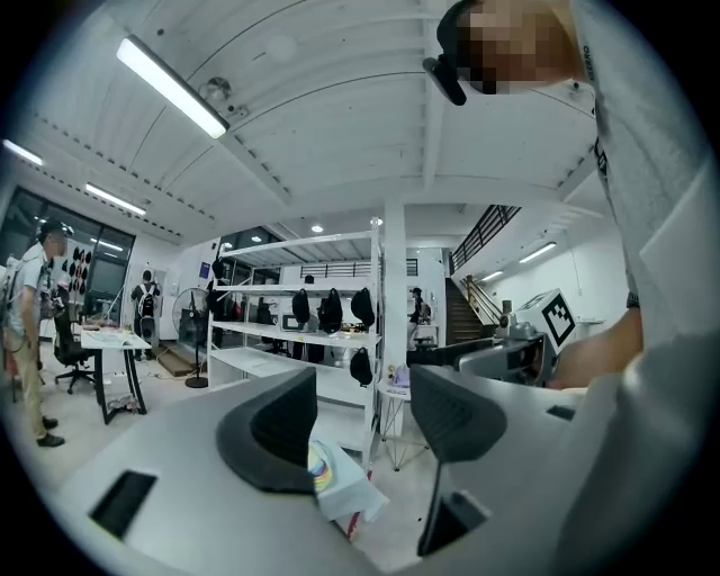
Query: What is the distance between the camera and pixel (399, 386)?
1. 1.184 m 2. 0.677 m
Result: 1
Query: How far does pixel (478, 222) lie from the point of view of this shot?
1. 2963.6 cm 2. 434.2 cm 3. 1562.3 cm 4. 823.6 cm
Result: 2
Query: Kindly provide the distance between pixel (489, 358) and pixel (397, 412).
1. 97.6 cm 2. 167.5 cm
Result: 2
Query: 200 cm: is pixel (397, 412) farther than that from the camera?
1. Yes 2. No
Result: 2
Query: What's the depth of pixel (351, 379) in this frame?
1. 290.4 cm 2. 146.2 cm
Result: 2
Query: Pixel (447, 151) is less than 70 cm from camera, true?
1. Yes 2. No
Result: 2
